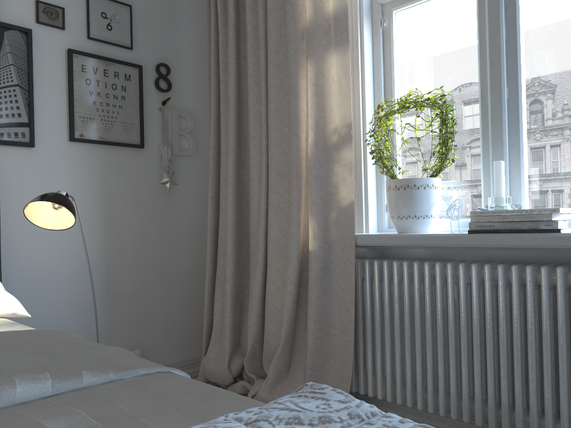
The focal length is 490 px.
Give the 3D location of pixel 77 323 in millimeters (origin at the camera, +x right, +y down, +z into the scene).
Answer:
(-941, 454, 2233)

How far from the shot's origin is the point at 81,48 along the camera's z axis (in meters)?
2.27

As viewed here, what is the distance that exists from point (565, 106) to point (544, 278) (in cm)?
63

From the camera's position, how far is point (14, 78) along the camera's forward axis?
2059 mm

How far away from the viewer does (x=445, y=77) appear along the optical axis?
1996 mm

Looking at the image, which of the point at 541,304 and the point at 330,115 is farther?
the point at 330,115

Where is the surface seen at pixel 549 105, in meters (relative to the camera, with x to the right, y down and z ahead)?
(0.92, -0.41, 1.73)

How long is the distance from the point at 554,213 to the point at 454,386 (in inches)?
26.5

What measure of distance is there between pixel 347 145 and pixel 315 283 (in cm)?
56

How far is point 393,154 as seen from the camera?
7.02ft

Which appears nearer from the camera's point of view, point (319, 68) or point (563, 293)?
point (563, 293)

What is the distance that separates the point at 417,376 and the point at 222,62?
167cm

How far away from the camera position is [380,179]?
2160 mm

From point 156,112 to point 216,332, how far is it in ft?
3.80

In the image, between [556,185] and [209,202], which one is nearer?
[556,185]

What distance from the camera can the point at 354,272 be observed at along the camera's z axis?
76.0 inches

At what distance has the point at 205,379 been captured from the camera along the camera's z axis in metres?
2.37

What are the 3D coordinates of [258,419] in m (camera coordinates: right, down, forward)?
(-0.03, 0.20, 0.50)

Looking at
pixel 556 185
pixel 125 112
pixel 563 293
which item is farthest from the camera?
pixel 125 112

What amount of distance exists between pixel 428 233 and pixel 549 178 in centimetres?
45

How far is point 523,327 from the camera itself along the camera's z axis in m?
1.58

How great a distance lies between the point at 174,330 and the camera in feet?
8.52

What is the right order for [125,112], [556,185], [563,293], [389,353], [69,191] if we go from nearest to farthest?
[563,293], [556,185], [389,353], [69,191], [125,112]
